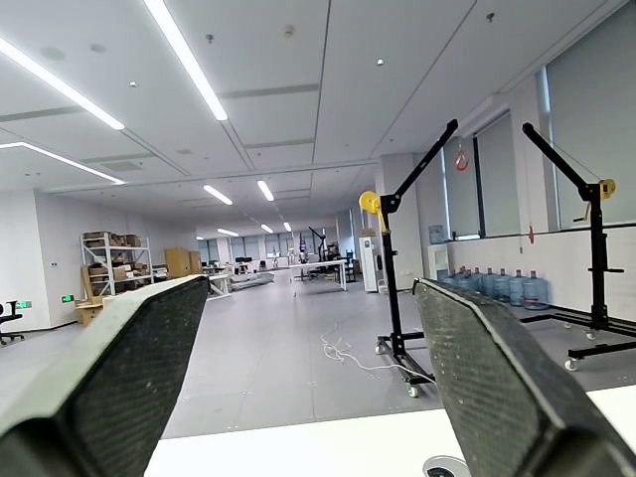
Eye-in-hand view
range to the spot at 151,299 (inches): 2.6
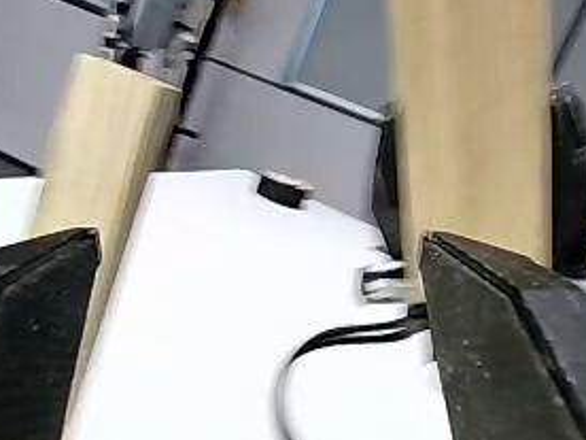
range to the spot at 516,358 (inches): 2.7
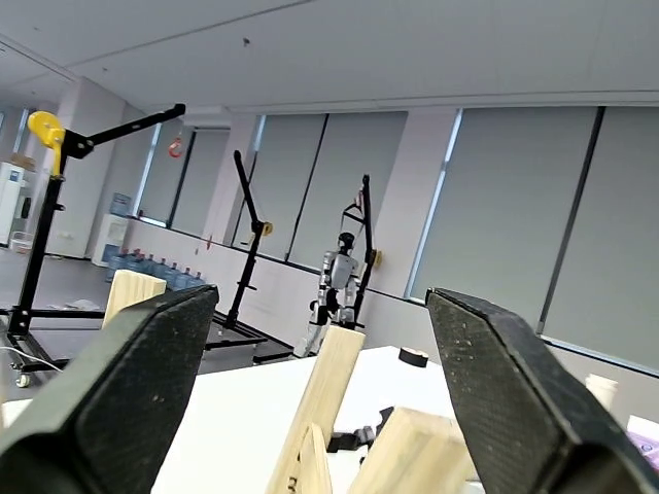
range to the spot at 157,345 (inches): 2.6
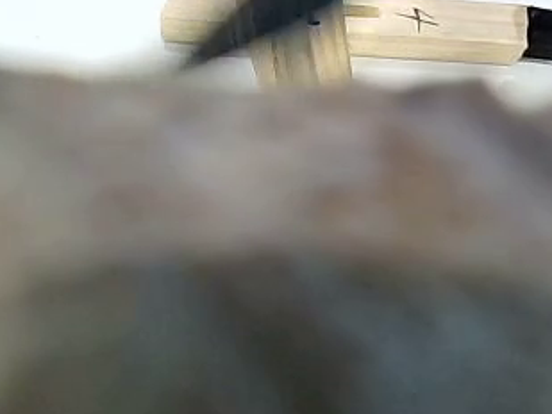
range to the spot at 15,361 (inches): 3.2
